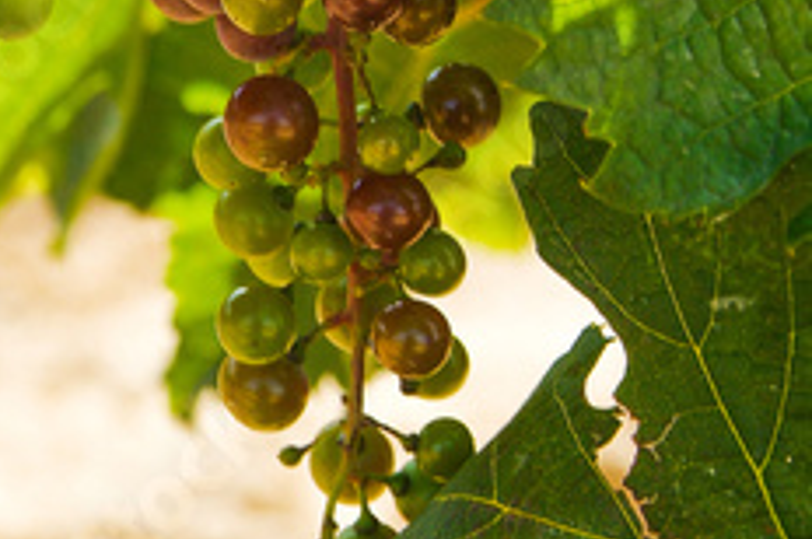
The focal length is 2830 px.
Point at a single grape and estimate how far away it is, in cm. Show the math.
Pixel: (271, 124)
Opposite edges: (236, 89), (306, 155)
Apparent size = √((306 − 236)² + (155 − 89)²) = 96 px
Actual size ≈ 1.3 cm
Depth = focal length × actual size ÷ apparent size = 2830 × 1.3 ÷ 96 = 38.3 cm
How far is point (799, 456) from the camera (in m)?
0.356
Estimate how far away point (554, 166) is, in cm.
36.6
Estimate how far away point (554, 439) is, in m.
0.367
